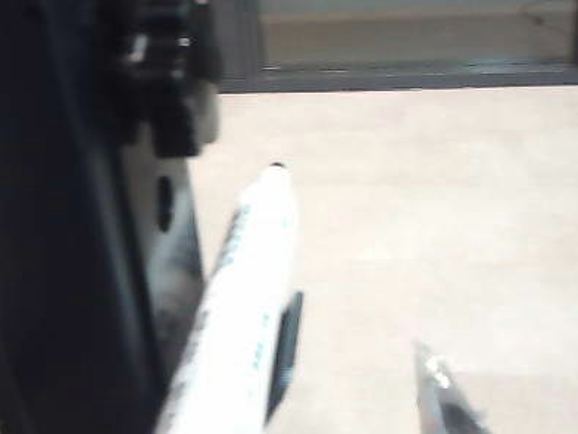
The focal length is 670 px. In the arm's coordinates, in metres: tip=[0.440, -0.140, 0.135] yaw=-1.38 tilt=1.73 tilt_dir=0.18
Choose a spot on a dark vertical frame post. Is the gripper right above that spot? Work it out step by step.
Dark vertical frame post: pixel (6, 143)
Where the gripper would land: (204, 396)
Gap right in the image ≈ -0.020 m
Gap up in the image ≈ -0.001 m
Image right, in the arm's axes = (cos(yaw), sin(yaw)) = (cos(-1.38), sin(-1.38)) = (0.190, -0.982)
Image up, in the arm's axes = (-sin(yaw), cos(yaw)) = (0.982, 0.190)
Move = gap right × image right + gap up × image up = -0.020 × (0.190, -0.982) + (-0.001) × (0.982, 0.190) = (-0.005, 0.019) m
New position = tip + move = (0.440, -0.140) + (-0.005, 0.019) = (0.435, -0.121) m
Distance to move = √((-0.005)² + 0.019²) = 0.01965 m
Lined up (within 0.02 m)? 0.01965 < 0.02, so yes
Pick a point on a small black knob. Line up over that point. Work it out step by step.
Small black knob: pixel (159, 62)
Where the gripper would land: (204, 396)
Gap right in the image ≈ -0.001 m
Gap up in the image ≈ 0.007 m
Image right, in the arm's axes = (cos(yaw), sin(yaw)) = (cos(-1.38), sin(-1.38)) = (0.190, -0.982)
Image up, in the arm's axes = (-sin(yaw), cos(yaw)) = (0.982, 0.190)
Move = gap right × image right + gap up × image up = -0.001 × (0.190, -0.982) + 0.007 × (0.982, 0.190) = (0.007, 0.002) m
New position = tip + move = (0.440, -0.140) + (0.007, 0.002) = (0.447, -0.138) m
Distance to move = √(0.007² + 0.002²) = 0.007 m
Lined up before the move (within 0.02 m)? 0.007 < 0.02, so yes
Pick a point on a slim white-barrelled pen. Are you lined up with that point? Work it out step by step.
Slim white-barrelled pen: pixel (237, 337)
Where the gripper would land: (204, 396)
Gap right in the image ≈ 0.005 m
Gap up in the image ≈ 0.013 m
Image right, in the arm's axes = (cos(yaw), sin(yaw)) = (cos(-1.38), sin(-1.38)) = (0.190, -0.982)
Image up, in the arm's axes = (-sin(yaw), cos(yaw)) = (0.982, 0.190)
Move = gap right × image right + gap up × image up = 0.005 × (0.190, -0.982) + 0.013 × (0.982, 0.190) = (0.014, -0.002) m
New position = tip + move = (0.440, -0.140) + (0.014, -0.002) = (0.454, -0.142) m
Distance to move = √(0.014² + (-0.002)²) = 0.014 m
Lined up (within 0.02 m)? 0.014 < 0.02, so yes
